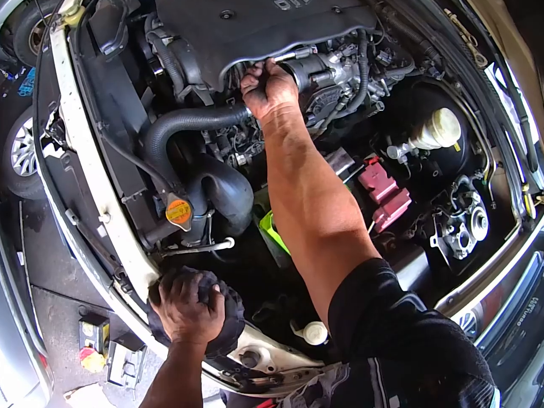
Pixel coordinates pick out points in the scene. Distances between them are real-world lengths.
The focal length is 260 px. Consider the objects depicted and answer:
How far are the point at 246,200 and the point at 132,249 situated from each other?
24.0 centimetres

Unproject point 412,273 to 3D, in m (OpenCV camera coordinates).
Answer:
(0.275, 0.123, 0.438)

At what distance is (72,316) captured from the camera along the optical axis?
1326mm

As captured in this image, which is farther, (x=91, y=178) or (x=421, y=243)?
(x=421, y=243)

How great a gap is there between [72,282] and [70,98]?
5.042 ft

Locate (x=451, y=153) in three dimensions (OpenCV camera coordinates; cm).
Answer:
(45.6, -13.9, 53.5)

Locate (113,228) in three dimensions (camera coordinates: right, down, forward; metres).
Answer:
(-0.295, 0.040, 0.422)

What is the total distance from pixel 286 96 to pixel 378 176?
21.3cm

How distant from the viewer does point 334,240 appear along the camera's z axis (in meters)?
0.286

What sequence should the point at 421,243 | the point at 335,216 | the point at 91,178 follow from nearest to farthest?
1. the point at 335,216
2. the point at 91,178
3. the point at 421,243

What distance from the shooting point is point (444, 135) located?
1.436 feet

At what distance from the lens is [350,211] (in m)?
0.308

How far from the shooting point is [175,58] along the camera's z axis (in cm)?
44.4

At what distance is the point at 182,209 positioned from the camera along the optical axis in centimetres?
38.8

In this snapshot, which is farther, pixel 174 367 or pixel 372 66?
pixel 372 66

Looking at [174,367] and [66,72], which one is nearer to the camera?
[174,367]

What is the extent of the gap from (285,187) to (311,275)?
0.375 ft

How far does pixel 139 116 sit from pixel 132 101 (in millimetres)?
38

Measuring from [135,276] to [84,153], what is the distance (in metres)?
0.283

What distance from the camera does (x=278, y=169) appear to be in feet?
1.144

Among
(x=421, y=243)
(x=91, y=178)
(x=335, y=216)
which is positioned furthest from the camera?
(x=421, y=243)

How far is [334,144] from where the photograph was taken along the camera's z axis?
979 millimetres

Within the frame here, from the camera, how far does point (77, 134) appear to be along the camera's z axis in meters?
0.437
